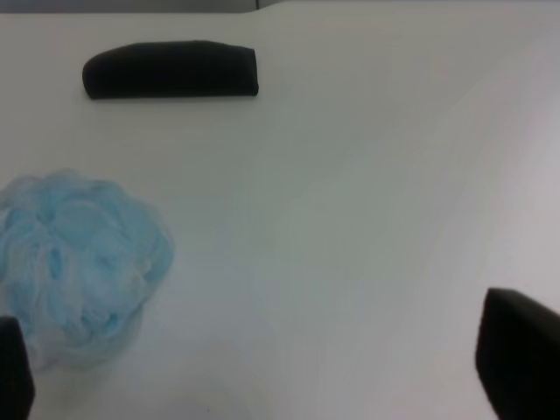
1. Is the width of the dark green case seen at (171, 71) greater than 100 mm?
no
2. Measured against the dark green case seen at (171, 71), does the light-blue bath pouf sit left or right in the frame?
left
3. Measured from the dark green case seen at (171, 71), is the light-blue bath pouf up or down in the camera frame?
down
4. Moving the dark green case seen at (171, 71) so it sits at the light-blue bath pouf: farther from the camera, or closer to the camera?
closer
